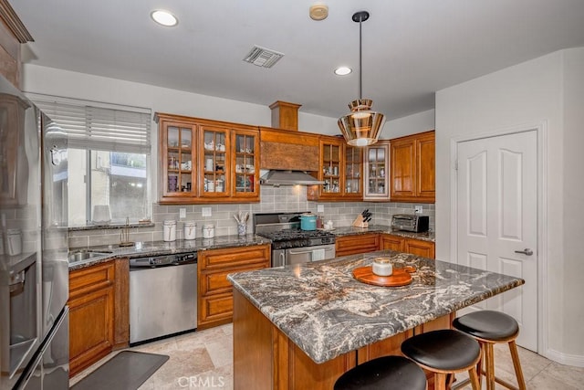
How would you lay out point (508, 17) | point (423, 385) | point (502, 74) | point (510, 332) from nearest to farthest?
point (423, 385)
point (510, 332)
point (508, 17)
point (502, 74)

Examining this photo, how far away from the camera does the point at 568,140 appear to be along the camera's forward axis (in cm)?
243

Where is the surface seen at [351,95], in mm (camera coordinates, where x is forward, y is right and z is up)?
(3580, 749, 1246)

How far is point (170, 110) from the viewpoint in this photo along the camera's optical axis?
3.41 meters

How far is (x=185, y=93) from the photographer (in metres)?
3.49

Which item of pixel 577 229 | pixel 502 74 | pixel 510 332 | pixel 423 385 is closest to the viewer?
pixel 423 385

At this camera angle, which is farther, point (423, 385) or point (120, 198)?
point (120, 198)

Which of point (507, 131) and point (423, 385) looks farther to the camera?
point (507, 131)

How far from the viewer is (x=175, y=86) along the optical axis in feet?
10.9

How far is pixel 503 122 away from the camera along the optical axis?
2.84 metres

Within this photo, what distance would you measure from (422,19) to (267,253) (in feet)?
8.60

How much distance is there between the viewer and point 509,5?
1.89 m

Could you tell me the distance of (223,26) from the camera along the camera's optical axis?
7.03 ft

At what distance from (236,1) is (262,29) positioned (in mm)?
338

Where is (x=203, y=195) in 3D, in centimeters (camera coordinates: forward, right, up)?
(330, -102, -1)

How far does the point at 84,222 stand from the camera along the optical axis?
296 centimetres

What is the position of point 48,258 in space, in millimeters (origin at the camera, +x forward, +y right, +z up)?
(1361, -1159, -304)

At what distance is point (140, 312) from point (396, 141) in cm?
383

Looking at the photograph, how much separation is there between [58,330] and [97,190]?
6.24 feet

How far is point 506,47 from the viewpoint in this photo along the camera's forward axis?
2.42 meters

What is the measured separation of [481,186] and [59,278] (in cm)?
361

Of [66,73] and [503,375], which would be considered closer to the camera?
[503,375]

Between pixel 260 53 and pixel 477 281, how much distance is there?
2.39 metres
